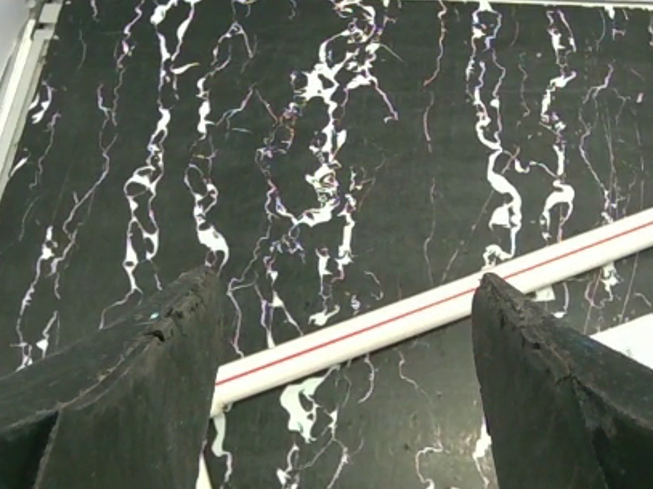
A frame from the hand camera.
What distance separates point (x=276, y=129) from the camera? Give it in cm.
Somewhere near 55.1 cm.

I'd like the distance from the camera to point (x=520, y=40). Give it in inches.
Somewhere near 22.0 in.

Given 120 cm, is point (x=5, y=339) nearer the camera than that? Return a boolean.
true

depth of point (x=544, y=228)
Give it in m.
Close to 0.501 m.

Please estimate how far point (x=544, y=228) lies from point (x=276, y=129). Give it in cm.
Looks like 22.0 cm.

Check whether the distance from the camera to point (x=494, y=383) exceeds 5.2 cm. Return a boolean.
true

